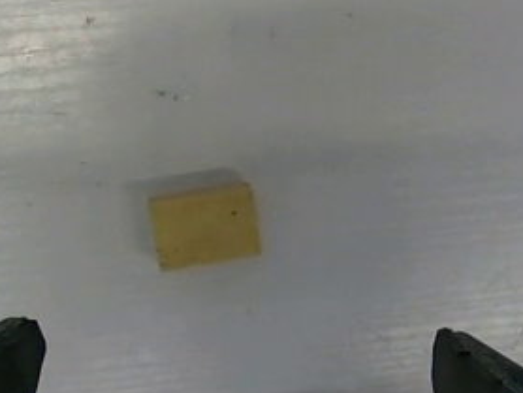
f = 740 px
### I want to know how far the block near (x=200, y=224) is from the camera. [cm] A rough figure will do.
Roughly 22 centimeters from the viewpoint.

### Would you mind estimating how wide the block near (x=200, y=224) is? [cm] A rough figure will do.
3 centimeters, roughly.

